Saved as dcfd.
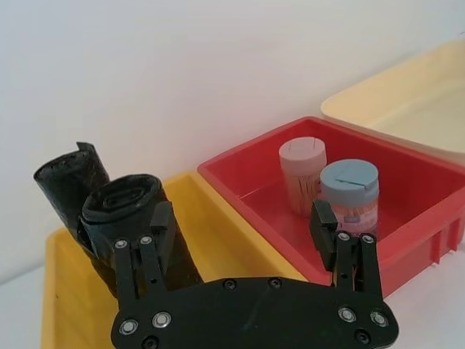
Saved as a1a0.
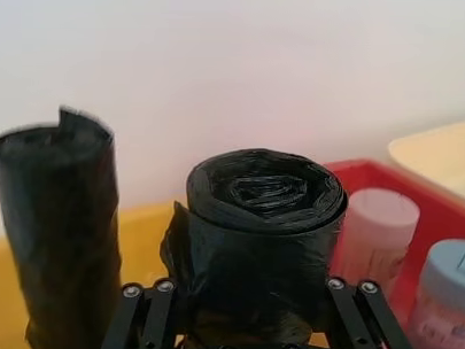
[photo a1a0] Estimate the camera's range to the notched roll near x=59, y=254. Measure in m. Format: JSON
{"estimate_m": 0.184}
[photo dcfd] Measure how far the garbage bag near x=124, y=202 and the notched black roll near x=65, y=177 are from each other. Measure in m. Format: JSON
{"estimate_m": 0.084}
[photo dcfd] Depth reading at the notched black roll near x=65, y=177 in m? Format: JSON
{"estimate_m": 0.237}
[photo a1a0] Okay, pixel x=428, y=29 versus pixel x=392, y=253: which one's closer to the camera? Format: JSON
{"estimate": "pixel x=392, y=253"}
